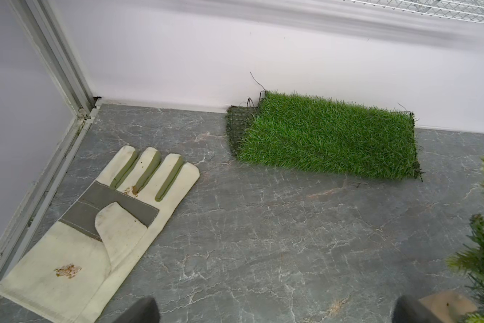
if the gripper shifts left, is it moving toward the turf? Reply YES or NO.
NO

From the camera's perspective, does the hand sit right or left of the glove?
right

hey, quick one: if someone slid the turf over to the glove, would it be getting closer to the camera or farther from it?
closer

Using the glove as the anchor, which vertical direction in the image is the turf? Answer up or down.
up

